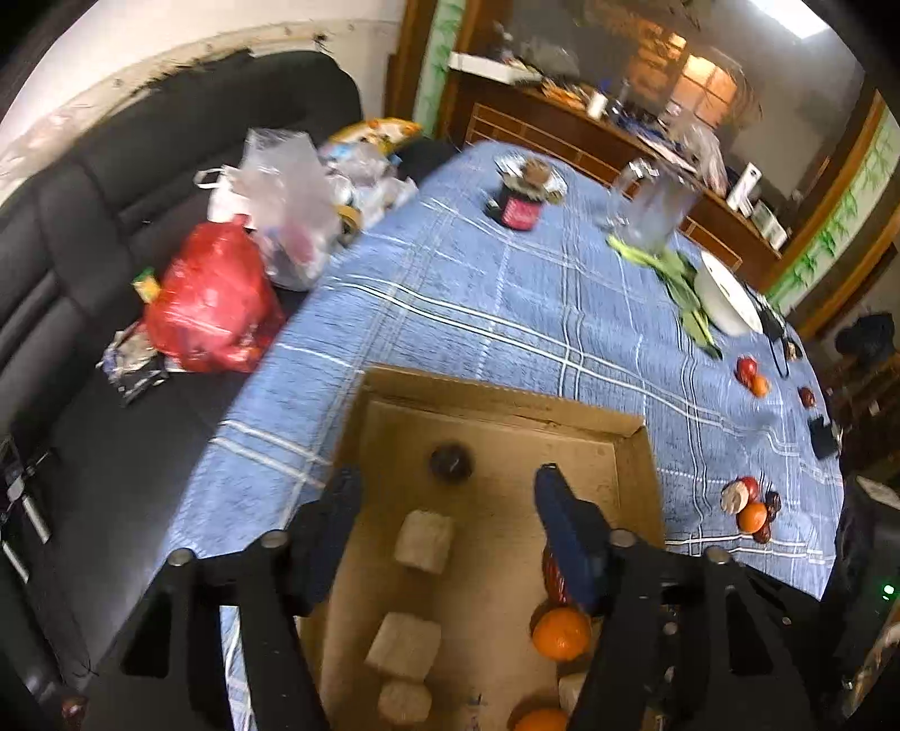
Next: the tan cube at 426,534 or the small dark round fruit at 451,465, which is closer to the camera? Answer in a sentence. Pretty sure it's the tan cube.
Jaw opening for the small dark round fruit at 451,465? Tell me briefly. Something like 27 mm.
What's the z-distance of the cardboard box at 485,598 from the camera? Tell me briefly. About 172 mm from the camera.
